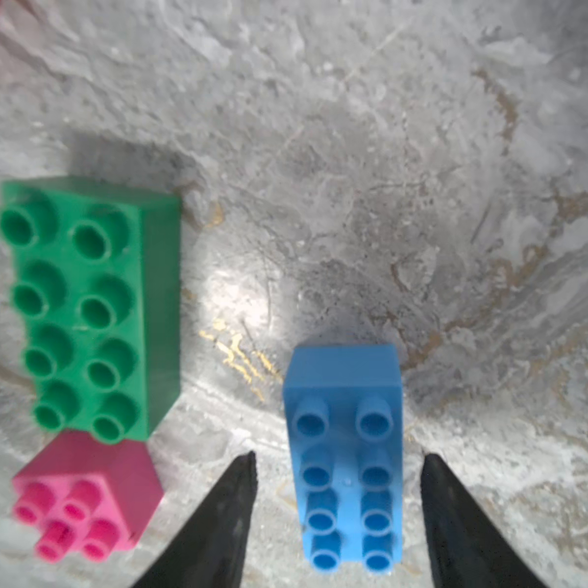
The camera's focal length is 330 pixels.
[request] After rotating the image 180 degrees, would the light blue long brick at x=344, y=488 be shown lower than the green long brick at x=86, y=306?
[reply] no
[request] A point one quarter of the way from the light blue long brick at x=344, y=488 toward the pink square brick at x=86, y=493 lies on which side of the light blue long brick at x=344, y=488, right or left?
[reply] left
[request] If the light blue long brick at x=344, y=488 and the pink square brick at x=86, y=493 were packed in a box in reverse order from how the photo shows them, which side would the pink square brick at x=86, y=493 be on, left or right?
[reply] right
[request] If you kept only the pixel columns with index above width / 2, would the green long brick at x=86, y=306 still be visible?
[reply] no
